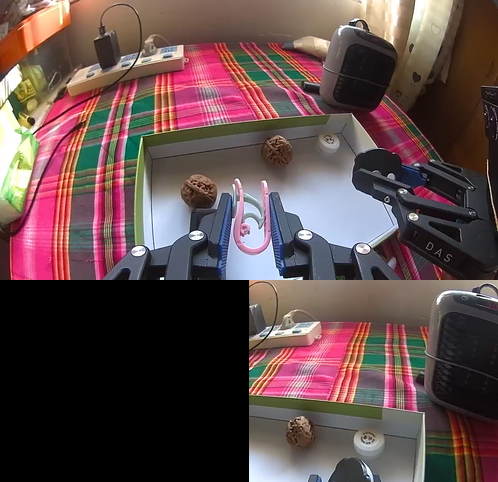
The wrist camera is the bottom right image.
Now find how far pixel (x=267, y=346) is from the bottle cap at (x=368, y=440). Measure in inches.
~13.3 in
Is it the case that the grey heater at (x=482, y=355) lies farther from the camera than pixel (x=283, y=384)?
No
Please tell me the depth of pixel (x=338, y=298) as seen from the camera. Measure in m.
~0.529 m
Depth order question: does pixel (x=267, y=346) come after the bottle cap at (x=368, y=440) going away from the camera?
Yes
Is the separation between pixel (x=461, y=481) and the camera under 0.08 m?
No
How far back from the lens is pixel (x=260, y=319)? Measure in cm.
~41.2 cm
